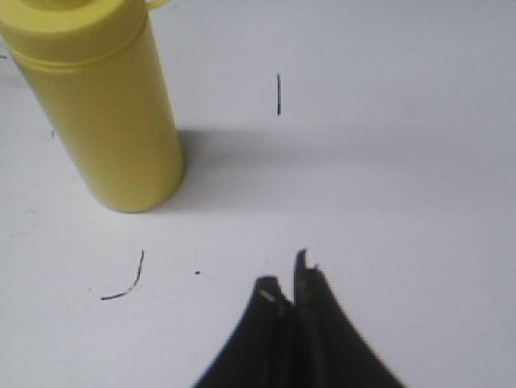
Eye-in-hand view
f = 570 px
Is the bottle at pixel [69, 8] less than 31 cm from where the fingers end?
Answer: yes
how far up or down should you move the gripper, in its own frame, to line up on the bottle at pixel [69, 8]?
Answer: 4.8 cm up
